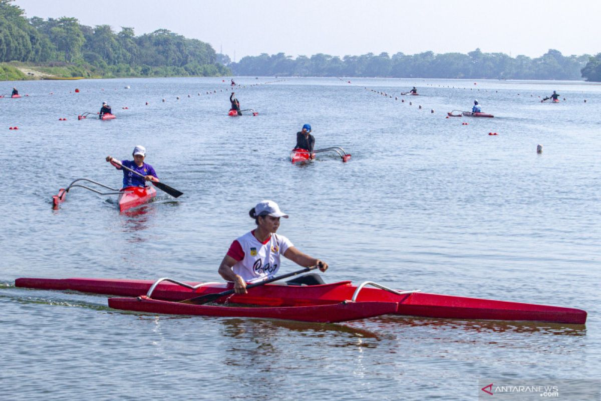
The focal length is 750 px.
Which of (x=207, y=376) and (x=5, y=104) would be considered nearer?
(x=207, y=376)

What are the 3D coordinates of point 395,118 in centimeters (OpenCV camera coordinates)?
(830, -716, 6550)

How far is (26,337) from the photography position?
36.3 feet

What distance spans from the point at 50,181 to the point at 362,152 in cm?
1690

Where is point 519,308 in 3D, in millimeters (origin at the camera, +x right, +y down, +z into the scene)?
(3321, 1640, 11383)

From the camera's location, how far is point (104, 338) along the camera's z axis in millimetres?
11141

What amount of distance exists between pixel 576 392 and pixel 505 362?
1.12 m

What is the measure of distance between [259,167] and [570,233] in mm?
15868

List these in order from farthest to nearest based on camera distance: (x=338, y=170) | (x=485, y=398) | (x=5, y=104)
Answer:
(x=5, y=104)
(x=338, y=170)
(x=485, y=398)

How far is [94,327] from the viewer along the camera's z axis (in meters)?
11.6

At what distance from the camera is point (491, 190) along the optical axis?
2609cm

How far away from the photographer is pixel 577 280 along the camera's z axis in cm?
1453

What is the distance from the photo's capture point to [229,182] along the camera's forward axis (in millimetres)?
27734

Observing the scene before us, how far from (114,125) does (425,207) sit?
119 feet

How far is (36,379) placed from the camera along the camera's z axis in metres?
9.43

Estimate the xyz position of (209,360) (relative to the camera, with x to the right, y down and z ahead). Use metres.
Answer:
(-1.24, 2.19, 10.23)

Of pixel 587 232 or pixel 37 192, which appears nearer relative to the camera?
pixel 587 232

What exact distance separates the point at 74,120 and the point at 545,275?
49.1 m

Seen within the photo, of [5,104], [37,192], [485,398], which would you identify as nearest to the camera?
[485,398]

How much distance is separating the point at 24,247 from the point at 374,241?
8105mm

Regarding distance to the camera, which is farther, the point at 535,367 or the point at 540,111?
the point at 540,111

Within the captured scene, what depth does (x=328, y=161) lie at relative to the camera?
113 ft

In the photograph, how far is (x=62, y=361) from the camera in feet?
33.1
